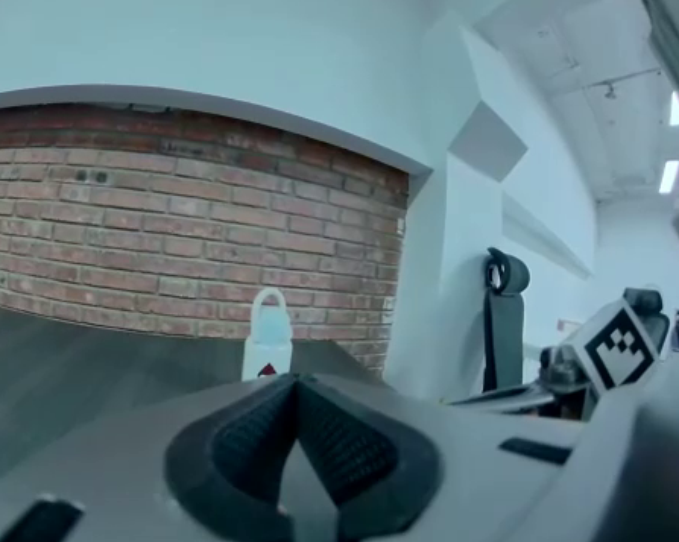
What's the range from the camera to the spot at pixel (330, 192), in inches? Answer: 29.8 inches
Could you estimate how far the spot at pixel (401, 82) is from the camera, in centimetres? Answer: 71.4 centimetres
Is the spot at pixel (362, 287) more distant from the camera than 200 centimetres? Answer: No
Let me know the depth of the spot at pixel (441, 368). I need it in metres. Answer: 0.812 metres
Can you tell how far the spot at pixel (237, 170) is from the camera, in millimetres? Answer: 605 millimetres
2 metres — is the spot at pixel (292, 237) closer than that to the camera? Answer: Yes
